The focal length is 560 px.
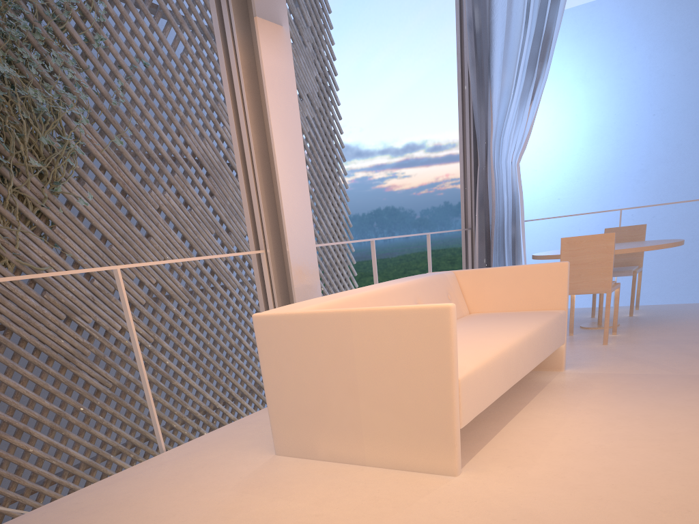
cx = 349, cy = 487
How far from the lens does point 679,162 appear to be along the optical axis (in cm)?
745

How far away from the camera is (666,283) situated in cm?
805

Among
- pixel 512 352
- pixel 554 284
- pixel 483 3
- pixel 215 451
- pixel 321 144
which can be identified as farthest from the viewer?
pixel 321 144

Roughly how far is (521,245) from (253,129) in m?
1.92

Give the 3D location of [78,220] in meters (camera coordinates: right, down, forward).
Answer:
(-1.37, -1.35, 2.83)

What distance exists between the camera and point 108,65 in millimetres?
2929

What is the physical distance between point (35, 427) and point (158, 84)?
2125mm

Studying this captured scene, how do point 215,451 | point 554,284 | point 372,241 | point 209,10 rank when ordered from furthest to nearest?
point 209,10 > point 372,241 > point 554,284 > point 215,451

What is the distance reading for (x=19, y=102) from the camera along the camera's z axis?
252 centimetres

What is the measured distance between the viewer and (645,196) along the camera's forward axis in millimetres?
7791

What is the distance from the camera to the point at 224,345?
3.92 metres

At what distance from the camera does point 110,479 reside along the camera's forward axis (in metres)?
1.40

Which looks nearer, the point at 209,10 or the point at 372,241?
the point at 372,241

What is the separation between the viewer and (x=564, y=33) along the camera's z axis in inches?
298

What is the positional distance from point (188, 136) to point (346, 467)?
3181 millimetres

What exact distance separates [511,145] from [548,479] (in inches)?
103

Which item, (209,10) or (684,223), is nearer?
(209,10)

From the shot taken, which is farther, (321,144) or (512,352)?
(321,144)

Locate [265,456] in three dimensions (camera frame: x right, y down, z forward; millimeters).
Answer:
(-214, -81, 1437)

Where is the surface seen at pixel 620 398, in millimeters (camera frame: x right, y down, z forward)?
(753, -249, 1562)

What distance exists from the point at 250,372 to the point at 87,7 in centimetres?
216

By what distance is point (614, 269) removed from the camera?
2778mm

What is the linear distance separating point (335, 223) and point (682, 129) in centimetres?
541
